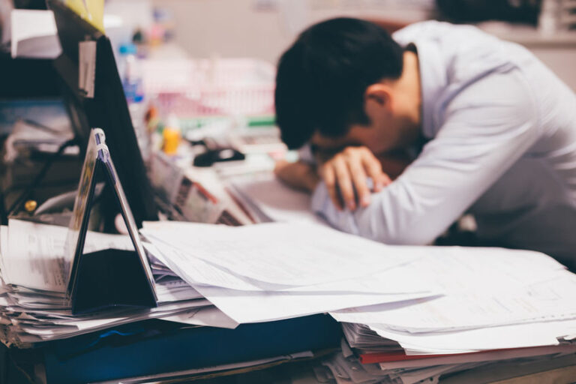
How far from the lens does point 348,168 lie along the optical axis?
95 centimetres

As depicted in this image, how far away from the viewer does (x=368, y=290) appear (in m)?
0.60

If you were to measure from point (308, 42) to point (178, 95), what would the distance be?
2.28 ft

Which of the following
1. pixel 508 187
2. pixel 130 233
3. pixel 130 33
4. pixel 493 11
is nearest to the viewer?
pixel 130 233

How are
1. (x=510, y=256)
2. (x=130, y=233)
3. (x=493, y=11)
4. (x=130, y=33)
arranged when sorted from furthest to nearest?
(x=493, y=11) → (x=130, y=33) → (x=510, y=256) → (x=130, y=233)

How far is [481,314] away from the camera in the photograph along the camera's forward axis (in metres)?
0.60

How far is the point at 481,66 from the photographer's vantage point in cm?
87

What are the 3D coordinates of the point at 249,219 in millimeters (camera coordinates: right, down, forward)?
(-77, 54, 925)

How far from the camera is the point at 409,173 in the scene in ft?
2.86

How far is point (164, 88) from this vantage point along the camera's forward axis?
1.53 m

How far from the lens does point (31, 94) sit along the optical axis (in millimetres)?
1377

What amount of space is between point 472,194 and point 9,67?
1254 millimetres

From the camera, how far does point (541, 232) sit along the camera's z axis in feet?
3.30

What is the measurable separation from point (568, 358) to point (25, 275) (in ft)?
2.37

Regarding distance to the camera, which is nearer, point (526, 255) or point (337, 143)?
point (526, 255)

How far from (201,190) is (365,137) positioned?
1.23 ft

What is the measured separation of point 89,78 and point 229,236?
318mm

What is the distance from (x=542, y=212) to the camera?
99 centimetres

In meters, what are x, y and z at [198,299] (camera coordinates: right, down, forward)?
(-0.11, 0.13, 0.56)

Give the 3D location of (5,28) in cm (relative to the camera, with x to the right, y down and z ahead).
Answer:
(-98, -57, 162)

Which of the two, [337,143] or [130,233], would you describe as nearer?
[130,233]

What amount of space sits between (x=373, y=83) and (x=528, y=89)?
29 centimetres

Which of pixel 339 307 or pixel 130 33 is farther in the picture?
pixel 130 33
